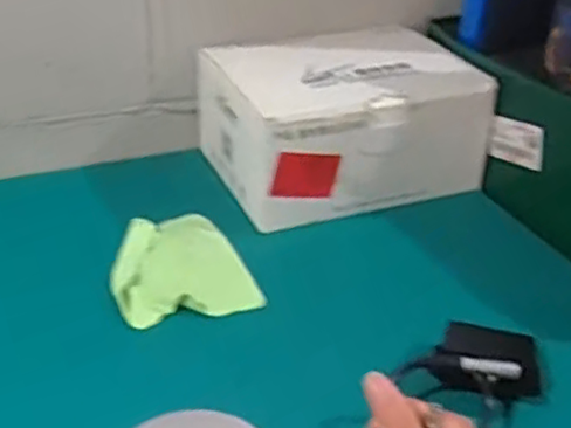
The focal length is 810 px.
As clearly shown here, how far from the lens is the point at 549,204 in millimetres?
836

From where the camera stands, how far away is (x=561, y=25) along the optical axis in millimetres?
785

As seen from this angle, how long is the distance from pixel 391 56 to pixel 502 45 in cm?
15.2

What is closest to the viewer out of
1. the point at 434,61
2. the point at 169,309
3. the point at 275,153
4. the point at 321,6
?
the point at 169,309

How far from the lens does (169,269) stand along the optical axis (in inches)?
29.19

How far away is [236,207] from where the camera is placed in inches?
33.52

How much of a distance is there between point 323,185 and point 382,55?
178 mm

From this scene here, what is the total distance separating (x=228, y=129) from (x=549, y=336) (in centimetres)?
37.7

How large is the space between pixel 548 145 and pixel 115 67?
1.539ft

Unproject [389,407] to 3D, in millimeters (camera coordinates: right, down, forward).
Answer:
(61, 113, 470)

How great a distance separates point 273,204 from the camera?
0.789 meters

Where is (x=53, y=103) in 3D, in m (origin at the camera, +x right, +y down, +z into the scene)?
(-0.252, -0.120, 0.878)

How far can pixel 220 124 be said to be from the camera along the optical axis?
86.4 centimetres

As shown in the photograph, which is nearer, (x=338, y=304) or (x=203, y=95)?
(x=338, y=304)

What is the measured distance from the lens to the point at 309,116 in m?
0.764

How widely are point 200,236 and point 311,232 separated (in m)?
0.110

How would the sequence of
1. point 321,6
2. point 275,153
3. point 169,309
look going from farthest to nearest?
point 321,6 > point 275,153 > point 169,309

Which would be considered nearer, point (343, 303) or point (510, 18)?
point (343, 303)

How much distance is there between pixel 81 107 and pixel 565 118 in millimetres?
512

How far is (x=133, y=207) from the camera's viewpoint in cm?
84.2

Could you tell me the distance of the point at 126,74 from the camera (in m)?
0.899

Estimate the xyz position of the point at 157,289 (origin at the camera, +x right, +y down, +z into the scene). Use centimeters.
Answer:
(-11.3, 6.7, 71.2)

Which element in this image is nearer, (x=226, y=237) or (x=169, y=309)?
(x=169, y=309)
